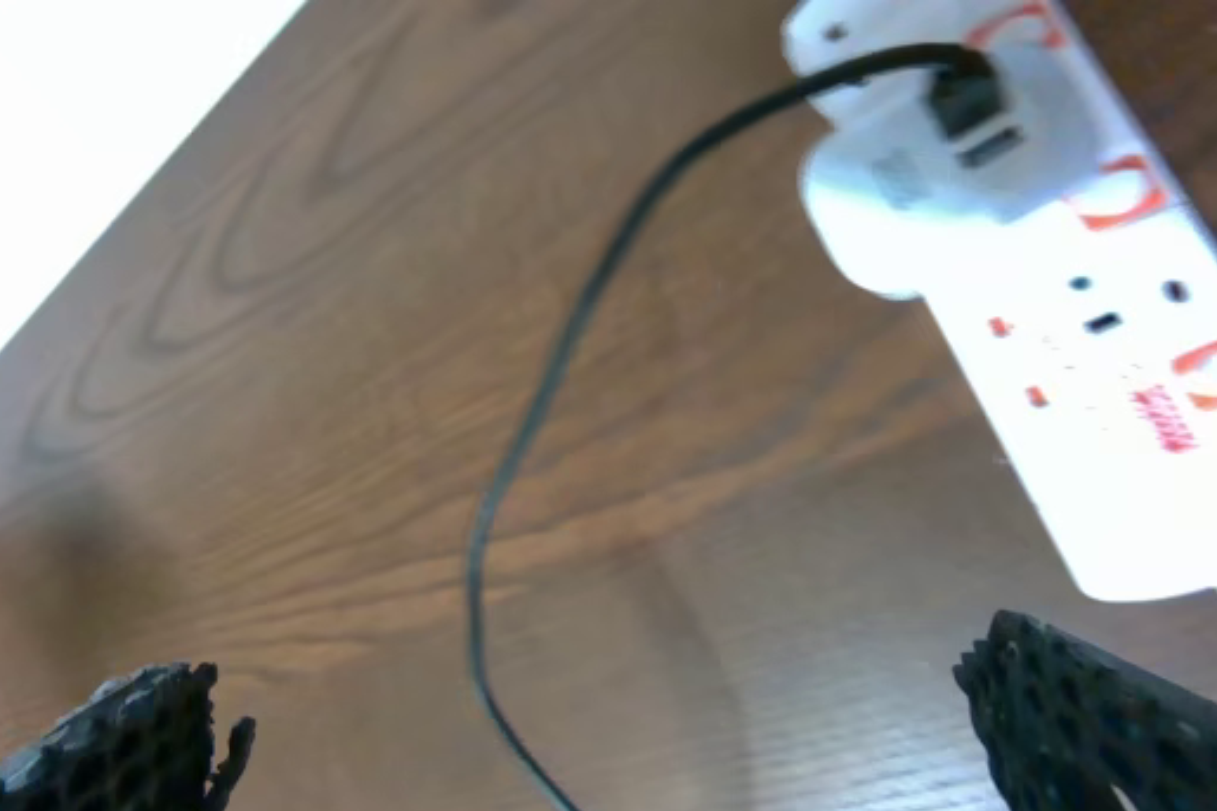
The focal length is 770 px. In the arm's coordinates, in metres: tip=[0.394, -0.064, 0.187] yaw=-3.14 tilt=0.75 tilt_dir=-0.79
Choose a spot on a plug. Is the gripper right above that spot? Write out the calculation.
Plug: at (899, 161)
Where the gripper would land: (880, 565)
Offset right in the picture ≈ 0.020 m
Offset up in the picture ≈ 0.112 m
Picture right, in the arm's axes = (cos(yaw), sin(yaw)) = (cos(-3.14), sin(-3.14)) = (-1.000, -0.002)
Picture up, in the arm's axes = (-sin(yaw), cos(yaw)) = (0.002, -1.000)
Move = offset right · picture right + offset up · picture up = 0.020 · (-1.000, -0.002) + 0.112 · (0.002, -1.000) = (-0.020, -0.112) m
Target = tip + move = (0.394, -0.064) + (-0.020, -0.112) = (0.374, -0.176) m
Length of the move = √((-0.020)² + (-0.112)²) = 0.114 m
Lined up (within 0.02 m)? 0.114 ≥ 0.02, so no
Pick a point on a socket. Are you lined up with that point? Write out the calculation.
Socket: at (1102, 355)
Where the gripper would land: (880, 565)
Offset right in the picture ≈ 0.063 m
Offset up in the picture ≈ 0.062 m
Picture right, in the arm's axes = (cos(yaw), sin(yaw)) = (cos(-3.14), sin(-3.14)) = (-1.000, -0.002)
Picture up, in the arm's axes = (-sin(yaw), cos(yaw)) = (0.002, -1.000)
Move = offset right · picture right + offset up · picture up = 0.063 · (-1.000, -0.002) + 0.062 · (0.002, -1.000) = (-0.063, -0.062) m
Target = tip + move = (0.394, -0.064) + (-0.063, -0.062) = (0.331, -0.126) m
Length of the move = √((-0.063)² + (-0.062)²) = 0.088 m
Lined up (within 0.02 m)? 0.088 ≥ 0.02, so no
